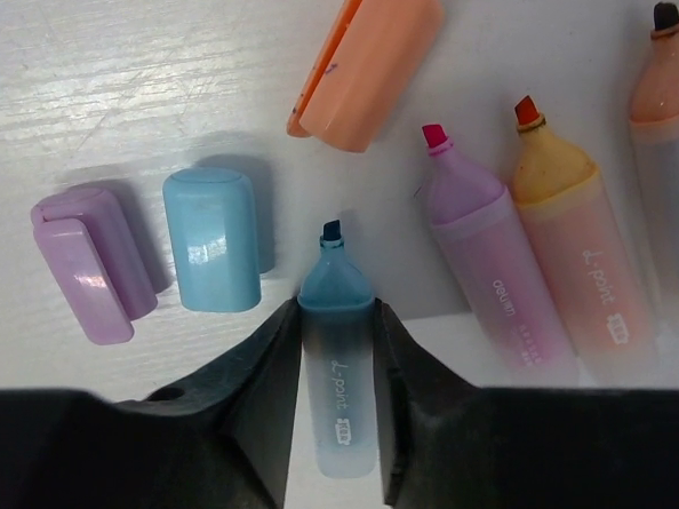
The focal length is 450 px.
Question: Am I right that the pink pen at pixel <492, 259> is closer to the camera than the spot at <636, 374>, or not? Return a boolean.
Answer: True

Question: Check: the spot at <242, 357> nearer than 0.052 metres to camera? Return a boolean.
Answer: False

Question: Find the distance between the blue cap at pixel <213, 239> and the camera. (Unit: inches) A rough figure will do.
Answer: 5 inches.

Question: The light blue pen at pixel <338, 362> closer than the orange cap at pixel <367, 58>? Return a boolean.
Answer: False

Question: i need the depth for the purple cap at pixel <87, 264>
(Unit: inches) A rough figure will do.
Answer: 5 inches.

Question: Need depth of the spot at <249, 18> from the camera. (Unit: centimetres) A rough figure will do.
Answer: 11 centimetres.

